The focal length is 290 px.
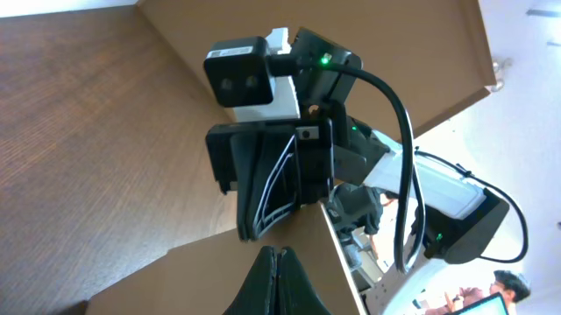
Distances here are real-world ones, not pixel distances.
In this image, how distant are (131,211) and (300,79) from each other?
27.1 cm

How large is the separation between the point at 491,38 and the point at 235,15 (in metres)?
2.706

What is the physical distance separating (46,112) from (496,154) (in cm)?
363.6

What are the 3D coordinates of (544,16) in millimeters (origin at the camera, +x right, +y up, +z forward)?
(2230, 1205, 2392)

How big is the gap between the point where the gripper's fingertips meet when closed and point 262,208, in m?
0.082

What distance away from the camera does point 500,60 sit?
2571 millimetres

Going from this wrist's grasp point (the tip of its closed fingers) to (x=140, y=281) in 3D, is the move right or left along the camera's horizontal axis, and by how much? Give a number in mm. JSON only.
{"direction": "left", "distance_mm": 115}

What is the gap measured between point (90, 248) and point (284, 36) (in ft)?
0.925

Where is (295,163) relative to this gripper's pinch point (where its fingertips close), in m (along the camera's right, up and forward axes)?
(0.012, 0.030, 0.124)

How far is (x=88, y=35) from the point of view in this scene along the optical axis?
19.11 inches

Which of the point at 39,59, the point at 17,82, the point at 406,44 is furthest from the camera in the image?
the point at 406,44

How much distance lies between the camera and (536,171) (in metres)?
2.973

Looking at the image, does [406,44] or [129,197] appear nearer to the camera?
[129,197]

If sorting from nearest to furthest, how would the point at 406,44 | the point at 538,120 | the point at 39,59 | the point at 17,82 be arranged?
the point at 17,82 → the point at 39,59 → the point at 406,44 → the point at 538,120

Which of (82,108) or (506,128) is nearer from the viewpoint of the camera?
(82,108)

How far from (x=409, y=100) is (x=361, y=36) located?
0.281m

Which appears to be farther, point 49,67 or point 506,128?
point 506,128

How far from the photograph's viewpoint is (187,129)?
616 mm

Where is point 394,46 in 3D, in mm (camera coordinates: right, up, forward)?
(351, 345, 875)

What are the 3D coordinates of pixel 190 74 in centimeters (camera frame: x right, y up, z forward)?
(-25.9, 24.0, 81.3)

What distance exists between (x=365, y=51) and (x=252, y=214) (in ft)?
2.756

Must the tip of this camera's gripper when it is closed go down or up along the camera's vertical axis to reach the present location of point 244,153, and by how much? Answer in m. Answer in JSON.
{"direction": "up", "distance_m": 0.037}

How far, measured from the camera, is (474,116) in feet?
9.230

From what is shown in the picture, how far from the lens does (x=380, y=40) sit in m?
0.862

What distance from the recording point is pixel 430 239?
0.433m

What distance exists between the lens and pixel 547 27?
242.4 cm

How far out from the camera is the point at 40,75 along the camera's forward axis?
35.4 centimetres
